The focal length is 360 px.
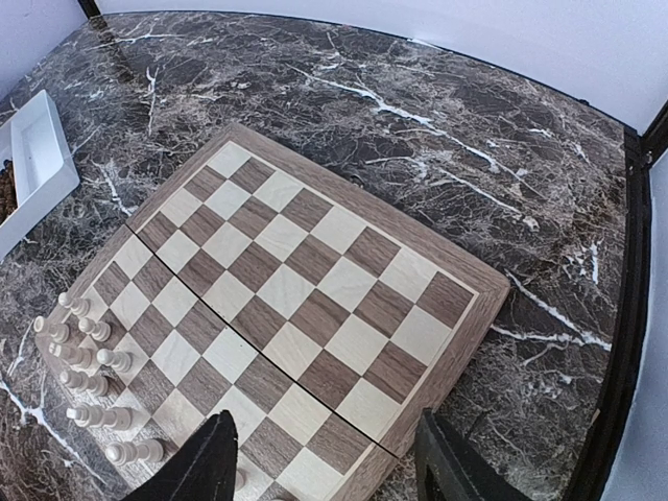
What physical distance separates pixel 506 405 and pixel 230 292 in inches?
8.46

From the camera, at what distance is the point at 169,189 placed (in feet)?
0.975

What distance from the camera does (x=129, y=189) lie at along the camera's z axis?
1.110 ft

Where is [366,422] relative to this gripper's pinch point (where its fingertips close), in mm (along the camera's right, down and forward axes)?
(26, 52, 108)

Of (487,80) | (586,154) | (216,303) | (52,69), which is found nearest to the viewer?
(216,303)

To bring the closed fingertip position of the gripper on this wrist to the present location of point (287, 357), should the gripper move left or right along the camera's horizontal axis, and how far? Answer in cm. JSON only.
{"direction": "left", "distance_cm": 2.4}

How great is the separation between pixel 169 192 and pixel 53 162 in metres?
0.253

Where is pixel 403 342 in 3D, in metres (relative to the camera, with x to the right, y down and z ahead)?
(0.051, 0.059, 0.221)

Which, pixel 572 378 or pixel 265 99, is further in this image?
pixel 265 99

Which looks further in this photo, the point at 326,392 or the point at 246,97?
the point at 246,97

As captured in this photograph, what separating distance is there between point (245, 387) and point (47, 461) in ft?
0.734

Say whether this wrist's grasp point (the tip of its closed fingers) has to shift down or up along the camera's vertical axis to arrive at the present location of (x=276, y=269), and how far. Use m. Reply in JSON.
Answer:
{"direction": "up", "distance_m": 0.039}

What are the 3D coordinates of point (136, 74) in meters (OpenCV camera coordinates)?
(-0.284, -0.267, 0.445)

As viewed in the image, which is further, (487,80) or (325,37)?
(325,37)

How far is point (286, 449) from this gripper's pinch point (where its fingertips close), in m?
0.128

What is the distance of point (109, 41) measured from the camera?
532mm

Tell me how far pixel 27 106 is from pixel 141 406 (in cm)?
54.9

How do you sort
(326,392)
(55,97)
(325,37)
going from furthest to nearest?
1. (55,97)
2. (325,37)
3. (326,392)

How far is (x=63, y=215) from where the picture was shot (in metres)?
0.336

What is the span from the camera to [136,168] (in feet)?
1.152

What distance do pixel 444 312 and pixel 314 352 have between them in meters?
0.089

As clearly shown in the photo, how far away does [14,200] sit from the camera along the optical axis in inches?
13.96

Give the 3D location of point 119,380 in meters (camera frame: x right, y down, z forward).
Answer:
(-0.152, 0.096, 0.225)

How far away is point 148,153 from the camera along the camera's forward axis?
358 mm

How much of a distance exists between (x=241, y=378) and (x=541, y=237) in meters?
0.264

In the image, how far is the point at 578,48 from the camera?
0.313 m

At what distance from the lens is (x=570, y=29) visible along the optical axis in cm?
30.1
